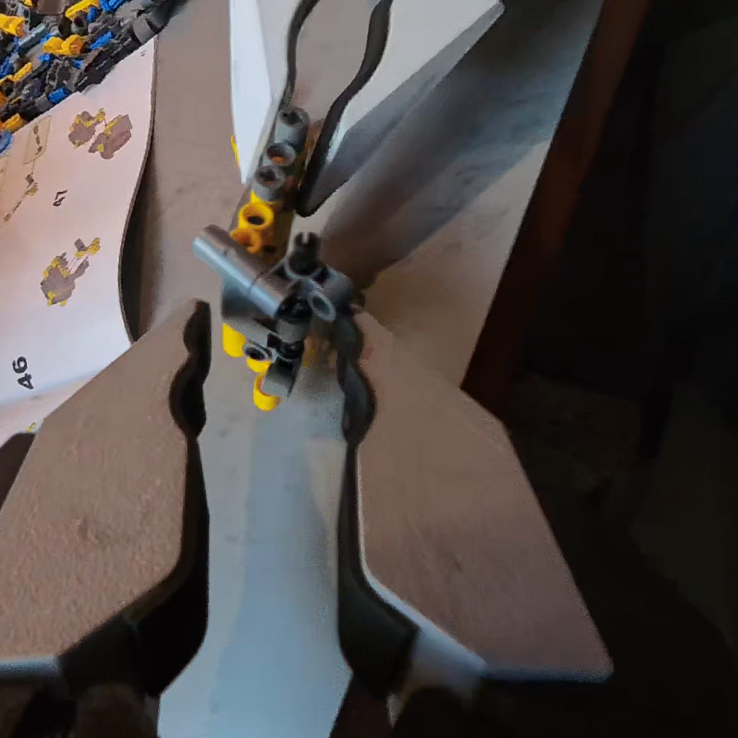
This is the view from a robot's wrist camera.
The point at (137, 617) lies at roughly 0.06 m from the camera.
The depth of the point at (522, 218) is 0.17 m.
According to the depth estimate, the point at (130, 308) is 0.22 m from the camera.
